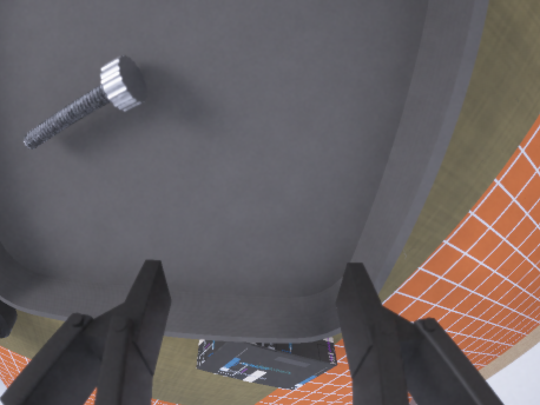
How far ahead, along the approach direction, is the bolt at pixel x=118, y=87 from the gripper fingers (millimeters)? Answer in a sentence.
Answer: Moving straight along its axis, the tool tip reaches the level of the bolt at pixel x=118, y=87 after 19 mm.
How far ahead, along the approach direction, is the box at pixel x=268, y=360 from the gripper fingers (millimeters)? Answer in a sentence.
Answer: Moving straight along its axis, the tool tip reaches the level of the box at pixel x=268, y=360 after 22 mm.
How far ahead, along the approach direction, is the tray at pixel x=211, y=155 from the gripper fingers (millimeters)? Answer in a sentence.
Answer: Moving straight along its axis, the tool tip reaches the level of the tray at pixel x=211, y=155 after 39 mm.
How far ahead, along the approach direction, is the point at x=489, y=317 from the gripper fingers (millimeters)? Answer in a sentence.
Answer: Moving straight along its axis, the tool tip reaches the level of the point at x=489, y=317 after 52 mm.
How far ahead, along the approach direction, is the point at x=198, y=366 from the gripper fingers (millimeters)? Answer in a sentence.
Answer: Moving straight along its axis, the tool tip reaches the level of the point at x=198, y=366 after 22 mm.
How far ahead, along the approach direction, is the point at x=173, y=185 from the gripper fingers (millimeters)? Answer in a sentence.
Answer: Moving straight along its axis, the tool tip reaches the level of the point at x=173, y=185 after 39 mm.
